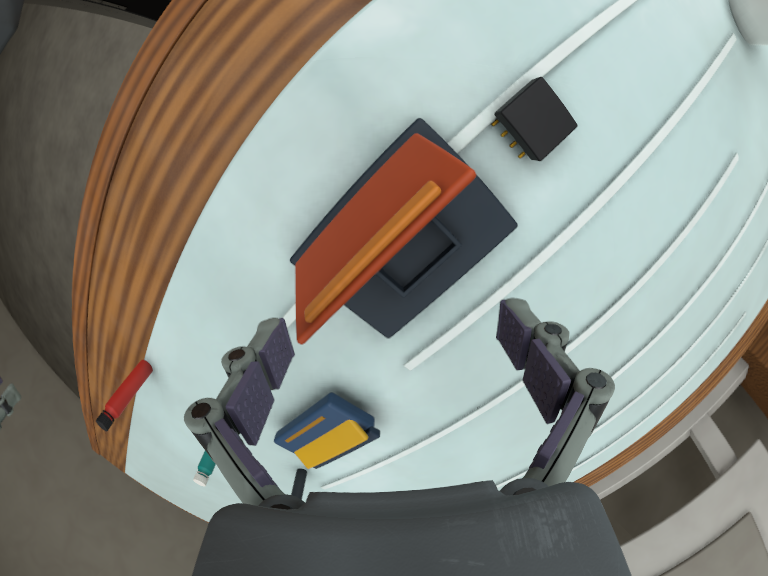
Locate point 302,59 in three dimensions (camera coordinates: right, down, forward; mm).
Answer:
(-72, -202, 198)

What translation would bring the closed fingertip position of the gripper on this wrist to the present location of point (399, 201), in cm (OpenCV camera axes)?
(0.4, -6.6, 1.2)

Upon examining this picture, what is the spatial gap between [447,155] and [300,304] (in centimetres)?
12.5

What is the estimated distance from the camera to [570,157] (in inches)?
8.11

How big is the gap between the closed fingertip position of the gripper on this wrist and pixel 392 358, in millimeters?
180

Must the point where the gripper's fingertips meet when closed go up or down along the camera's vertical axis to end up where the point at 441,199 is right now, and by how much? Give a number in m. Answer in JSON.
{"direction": "up", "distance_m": 0.060}

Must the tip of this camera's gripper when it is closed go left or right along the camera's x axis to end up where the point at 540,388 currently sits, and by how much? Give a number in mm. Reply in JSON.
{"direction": "right", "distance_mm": 54}

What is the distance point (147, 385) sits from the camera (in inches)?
14.45

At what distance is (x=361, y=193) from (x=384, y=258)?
71mm

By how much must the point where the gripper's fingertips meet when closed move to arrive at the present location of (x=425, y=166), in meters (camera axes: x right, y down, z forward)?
(0.018, -0.085, 0.009)

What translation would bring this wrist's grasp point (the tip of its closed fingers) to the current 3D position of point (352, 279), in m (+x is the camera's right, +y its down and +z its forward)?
(-0.020, -0.024, 0.009)

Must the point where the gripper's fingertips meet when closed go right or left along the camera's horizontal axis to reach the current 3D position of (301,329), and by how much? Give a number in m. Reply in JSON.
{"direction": "left", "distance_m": 0.053}

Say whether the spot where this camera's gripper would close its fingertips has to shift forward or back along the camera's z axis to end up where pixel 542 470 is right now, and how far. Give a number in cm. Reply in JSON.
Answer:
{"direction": "back", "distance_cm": 8.0}

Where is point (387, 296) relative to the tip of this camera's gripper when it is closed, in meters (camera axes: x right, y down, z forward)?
(-0.002, -0.013, 0.119)

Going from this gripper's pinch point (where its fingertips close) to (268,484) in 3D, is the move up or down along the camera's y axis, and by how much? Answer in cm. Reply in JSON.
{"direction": "down", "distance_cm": 3.3}

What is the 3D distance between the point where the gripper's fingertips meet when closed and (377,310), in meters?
0.126

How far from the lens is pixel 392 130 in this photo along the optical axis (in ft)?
0.676

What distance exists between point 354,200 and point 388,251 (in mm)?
72

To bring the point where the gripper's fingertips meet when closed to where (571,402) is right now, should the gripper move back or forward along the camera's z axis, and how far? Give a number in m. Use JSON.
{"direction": "back", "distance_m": 0.068}

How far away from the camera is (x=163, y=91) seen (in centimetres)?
19.9
